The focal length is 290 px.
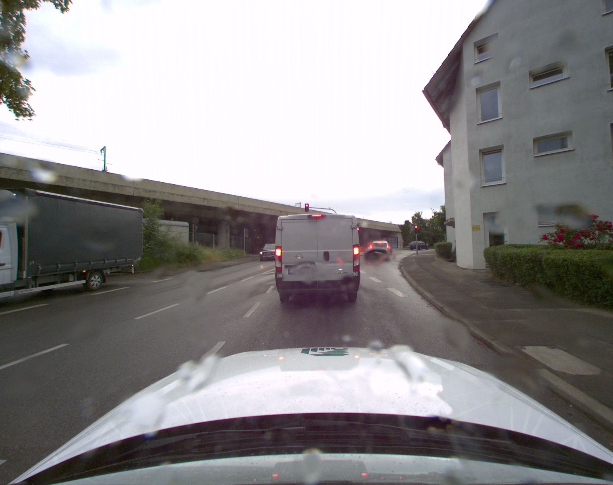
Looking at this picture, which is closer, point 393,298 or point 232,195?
point 393,298

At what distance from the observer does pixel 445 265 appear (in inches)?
582

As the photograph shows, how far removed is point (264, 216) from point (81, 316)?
34.8m

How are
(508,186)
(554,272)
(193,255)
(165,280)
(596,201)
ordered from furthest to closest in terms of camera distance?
1. (193,255)
2. (165,280)
3. (508,186)
4. (596,201)
5. (554,272)

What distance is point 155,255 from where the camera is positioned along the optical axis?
706 inches

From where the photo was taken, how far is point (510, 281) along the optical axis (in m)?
8.62

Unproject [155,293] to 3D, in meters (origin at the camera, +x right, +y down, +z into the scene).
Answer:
(-4.85, 1.62, 9.51)

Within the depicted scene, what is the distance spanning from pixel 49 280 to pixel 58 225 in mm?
1901

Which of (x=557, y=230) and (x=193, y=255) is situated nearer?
(x=557, y=230)

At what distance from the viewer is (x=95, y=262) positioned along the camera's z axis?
10.8m

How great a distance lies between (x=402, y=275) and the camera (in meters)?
12.8

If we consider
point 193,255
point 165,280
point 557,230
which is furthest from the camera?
point 193,255

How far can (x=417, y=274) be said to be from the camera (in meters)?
11.7

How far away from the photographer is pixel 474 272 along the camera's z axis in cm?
1136

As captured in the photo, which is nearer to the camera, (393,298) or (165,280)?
(393,298)

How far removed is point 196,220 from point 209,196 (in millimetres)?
6908

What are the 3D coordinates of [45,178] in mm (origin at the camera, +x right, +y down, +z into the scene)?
(-19936, -4864, 22950)

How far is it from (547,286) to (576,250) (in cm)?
140

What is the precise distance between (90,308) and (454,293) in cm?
942

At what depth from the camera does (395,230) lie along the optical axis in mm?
68054

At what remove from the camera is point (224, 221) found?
126 feet

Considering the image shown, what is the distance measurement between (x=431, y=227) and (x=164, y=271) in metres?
74.5

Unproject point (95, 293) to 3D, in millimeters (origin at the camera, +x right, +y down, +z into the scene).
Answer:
(-7388, 1750, 10470)
